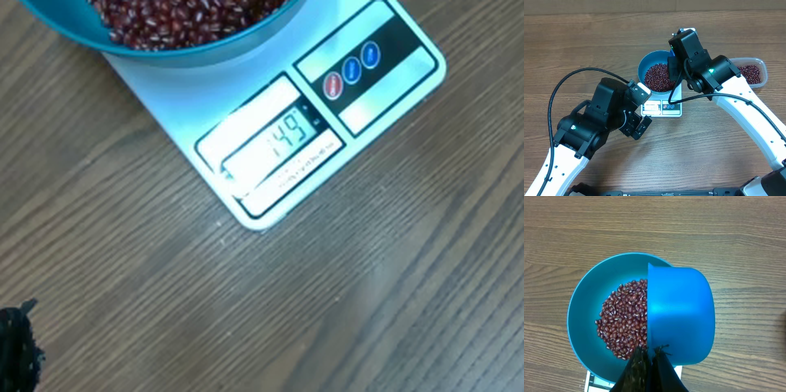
Q: Side offset from my fingertips to the white scale at [186, 103]?
[1] right 6.1 cm [2] left 6.1 cm
A: [2] left 6.1 cm
Q: How much more forward travel do the fingers need to be level with the blue-marked buttons at [352, 69]?
[1] 22.5 cm [2] 40.9 cm
A: [1] 22.5 cm
Q: To get my fingers lined up with the display at [278, 143], which way and how far do I move sideways? Use centimetres.
A: left 0.8 cm
Q: Is the gripper lined up with the blue-marked buttons at [352, 69] to within 2 cm?
[1] Yes [2] No
A: [2] No
Q: Advance the TCP 30 cm along its approach direction: would it remain short of the display at [278, 143]?
[1] Yes [2] No
A: [2] No
